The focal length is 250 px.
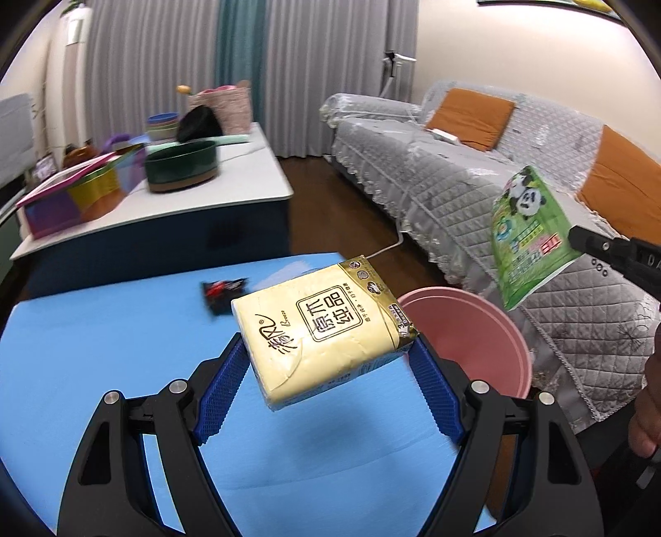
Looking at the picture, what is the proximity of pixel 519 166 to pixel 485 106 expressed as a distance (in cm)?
42.4

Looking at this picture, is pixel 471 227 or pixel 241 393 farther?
pixel 471 227

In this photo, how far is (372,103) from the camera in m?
1.439

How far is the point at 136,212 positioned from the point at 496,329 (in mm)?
596

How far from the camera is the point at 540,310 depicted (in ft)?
1.423

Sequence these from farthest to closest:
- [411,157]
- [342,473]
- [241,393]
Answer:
[411,157], [241,393], [342,473]

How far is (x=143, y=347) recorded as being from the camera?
22.8 centimetres

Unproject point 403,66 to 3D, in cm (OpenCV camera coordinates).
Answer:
(63.4, -178.2, 163.9)

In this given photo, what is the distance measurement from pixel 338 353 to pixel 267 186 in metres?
0.313

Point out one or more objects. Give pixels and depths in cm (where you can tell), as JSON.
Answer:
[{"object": "blue table", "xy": [103, 351]}, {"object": "yellow tissue pack", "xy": [326, 326], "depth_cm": 10.2}]

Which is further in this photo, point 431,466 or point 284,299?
point 431,466

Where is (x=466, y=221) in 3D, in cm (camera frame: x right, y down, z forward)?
(38.7, -13.7, 64.6)

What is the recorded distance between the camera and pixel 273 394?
0.277ft

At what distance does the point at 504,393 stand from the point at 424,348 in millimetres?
342

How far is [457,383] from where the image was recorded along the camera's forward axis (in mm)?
74

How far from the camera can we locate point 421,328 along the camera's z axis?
0.424m

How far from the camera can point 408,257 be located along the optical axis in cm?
96.4

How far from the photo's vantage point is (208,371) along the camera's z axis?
0.261 feet
